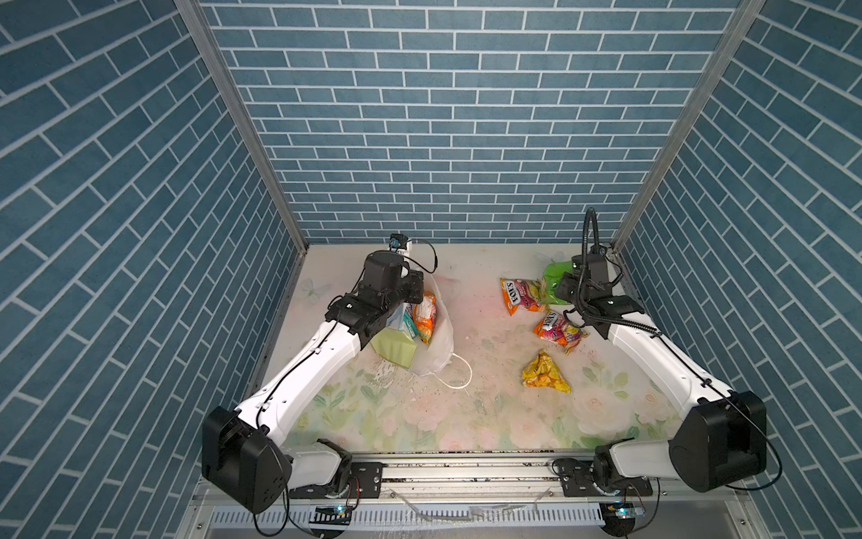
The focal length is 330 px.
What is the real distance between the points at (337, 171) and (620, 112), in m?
0.846
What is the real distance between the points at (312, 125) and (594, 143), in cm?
82.2
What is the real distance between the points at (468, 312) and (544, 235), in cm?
45.7
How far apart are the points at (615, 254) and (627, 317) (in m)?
0.800
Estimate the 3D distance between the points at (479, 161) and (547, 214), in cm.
32.8
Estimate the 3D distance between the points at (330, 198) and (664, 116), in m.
1.045
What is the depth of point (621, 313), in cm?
57.8
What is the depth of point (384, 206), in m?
1.153
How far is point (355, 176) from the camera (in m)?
1.061
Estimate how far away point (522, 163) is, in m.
1.029
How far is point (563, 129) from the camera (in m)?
0.940
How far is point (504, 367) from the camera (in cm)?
93.9
